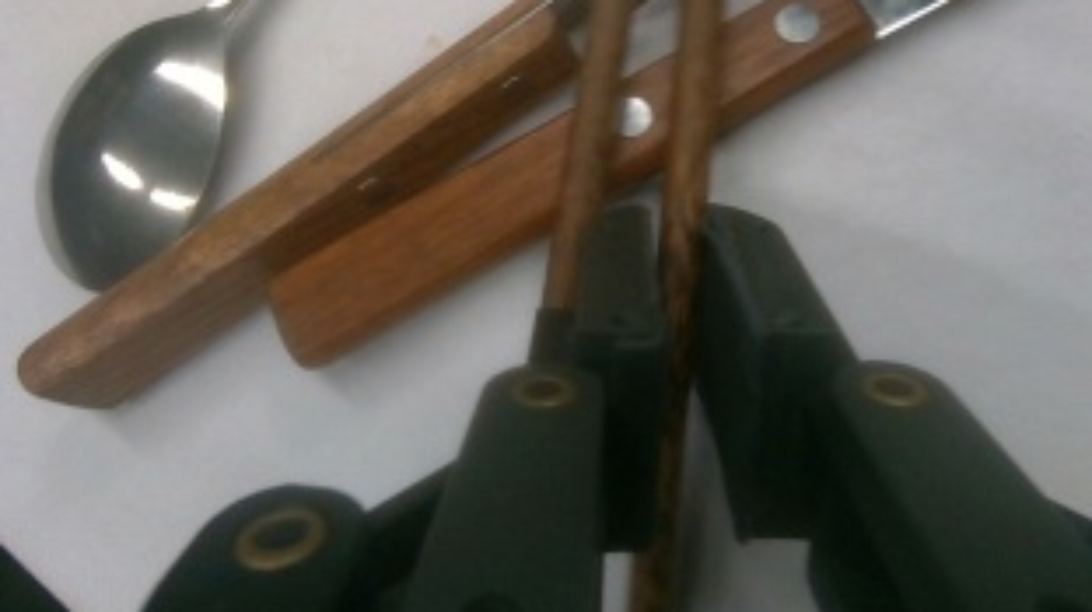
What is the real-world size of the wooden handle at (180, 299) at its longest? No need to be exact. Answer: 10 centimetres
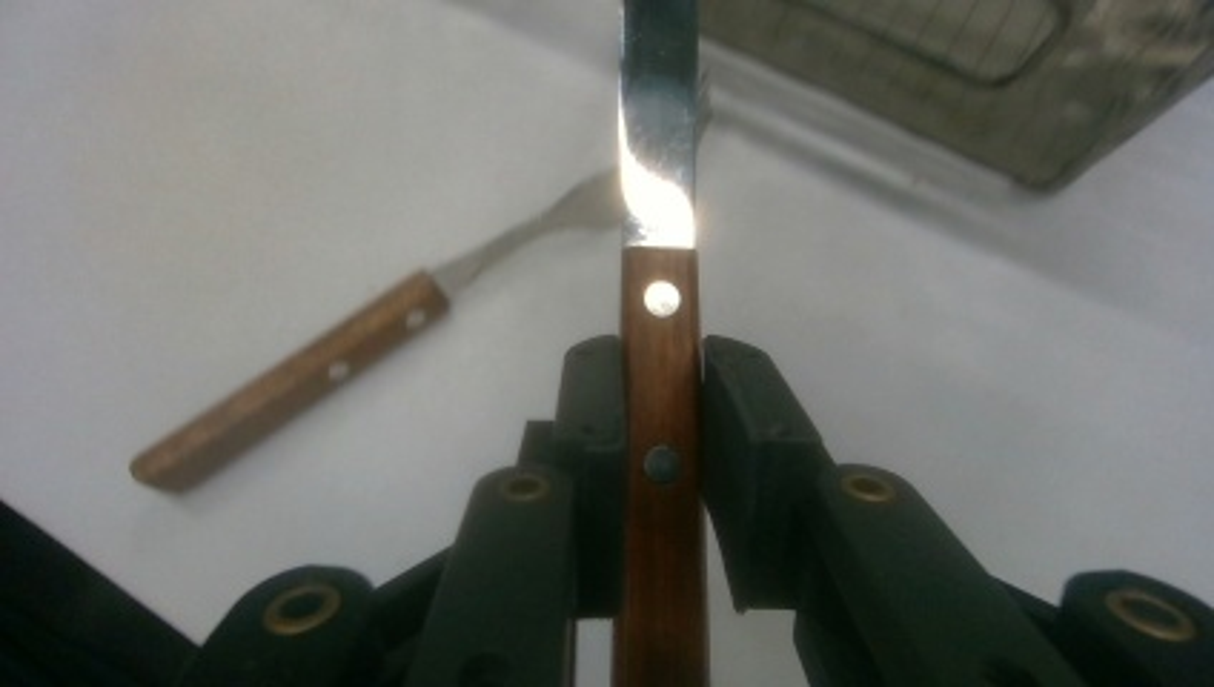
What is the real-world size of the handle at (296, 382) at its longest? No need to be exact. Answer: 10 centimetres
